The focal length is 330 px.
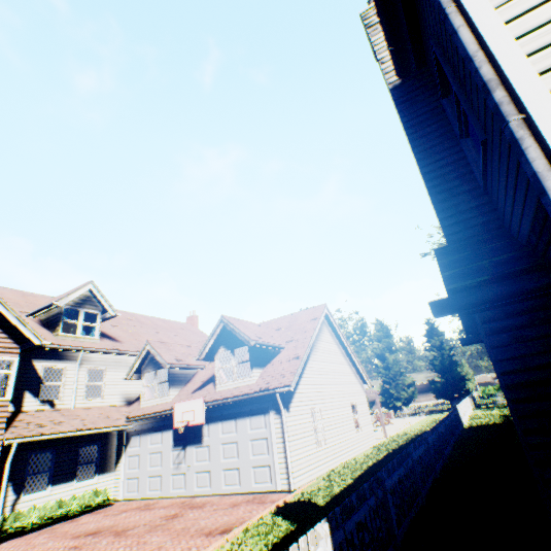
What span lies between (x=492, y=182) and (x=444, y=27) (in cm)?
160

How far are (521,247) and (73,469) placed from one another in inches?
747

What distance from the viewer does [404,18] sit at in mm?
4021

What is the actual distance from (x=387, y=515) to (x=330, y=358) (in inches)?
486

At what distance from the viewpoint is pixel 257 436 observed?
13.3 metres

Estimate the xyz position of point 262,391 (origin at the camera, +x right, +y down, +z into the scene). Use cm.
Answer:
(-49, 466, 1347)

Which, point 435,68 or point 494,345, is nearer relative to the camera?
point 494,345

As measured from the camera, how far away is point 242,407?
14.0m

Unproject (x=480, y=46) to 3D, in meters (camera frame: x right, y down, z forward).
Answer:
(1.44, -1.61, 2.18)

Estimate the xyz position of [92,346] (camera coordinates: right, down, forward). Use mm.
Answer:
(-9306, 3608, 17588)

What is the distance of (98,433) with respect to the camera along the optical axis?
16798mm

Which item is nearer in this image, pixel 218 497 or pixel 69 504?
pixel 218 497

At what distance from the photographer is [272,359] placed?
1544 centimetres

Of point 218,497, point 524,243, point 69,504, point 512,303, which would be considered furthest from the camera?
point 69,504

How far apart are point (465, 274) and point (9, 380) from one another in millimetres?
16613

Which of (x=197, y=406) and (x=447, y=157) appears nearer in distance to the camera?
(x=447, y=157)

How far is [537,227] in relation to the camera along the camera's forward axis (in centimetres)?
245

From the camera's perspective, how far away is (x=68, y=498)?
49.2 feet

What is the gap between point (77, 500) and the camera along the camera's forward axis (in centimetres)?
1470

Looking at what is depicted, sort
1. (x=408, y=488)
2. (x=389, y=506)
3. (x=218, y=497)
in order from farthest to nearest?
1. (x=218, y=497)
2. (x=408, y=488)
3. (x=389, y=506)

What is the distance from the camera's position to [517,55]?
6.28 ft

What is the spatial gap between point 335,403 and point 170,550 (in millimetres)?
10101

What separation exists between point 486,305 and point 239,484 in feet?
44.3
